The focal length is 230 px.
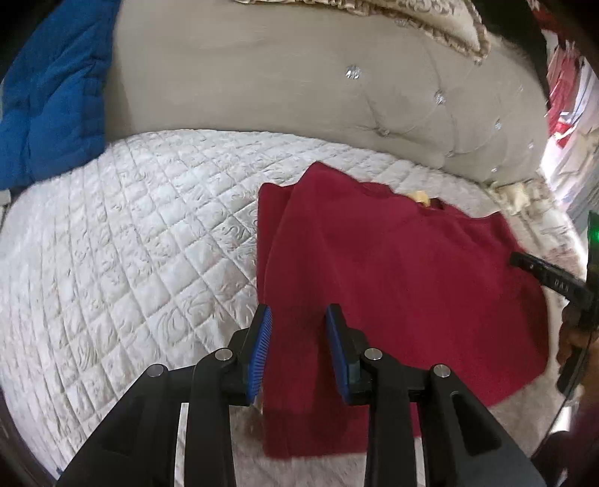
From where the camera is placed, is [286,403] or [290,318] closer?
[286,403]

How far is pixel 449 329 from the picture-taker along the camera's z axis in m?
0.15

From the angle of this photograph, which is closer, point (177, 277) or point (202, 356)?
point (202, 356)

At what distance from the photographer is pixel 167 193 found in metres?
0.23

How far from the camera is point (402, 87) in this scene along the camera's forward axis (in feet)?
0.89

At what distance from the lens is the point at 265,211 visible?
0.18 metres

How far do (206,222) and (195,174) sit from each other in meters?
0.09

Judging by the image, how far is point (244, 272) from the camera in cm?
19.6

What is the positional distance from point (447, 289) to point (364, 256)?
88 mm

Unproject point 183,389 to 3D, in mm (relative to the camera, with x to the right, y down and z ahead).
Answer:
(-41, 49, 63)

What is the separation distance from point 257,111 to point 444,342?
1.301 ft

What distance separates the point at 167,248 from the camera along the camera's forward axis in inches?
7.68

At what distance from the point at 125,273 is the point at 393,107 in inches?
16.78

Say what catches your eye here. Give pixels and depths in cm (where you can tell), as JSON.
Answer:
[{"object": "blue blanket", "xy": [49, 94]}, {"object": "white quilted bed", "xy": [131, 244], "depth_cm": 18.9}, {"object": "dark red garment", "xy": [393, 285], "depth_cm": 16.0}]

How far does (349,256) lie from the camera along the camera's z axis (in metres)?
0.16

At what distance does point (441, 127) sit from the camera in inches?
12.21

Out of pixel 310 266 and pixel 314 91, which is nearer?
pixel 310 266

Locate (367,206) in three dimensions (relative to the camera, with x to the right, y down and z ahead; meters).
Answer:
(0.059, -0.039, 0.191)
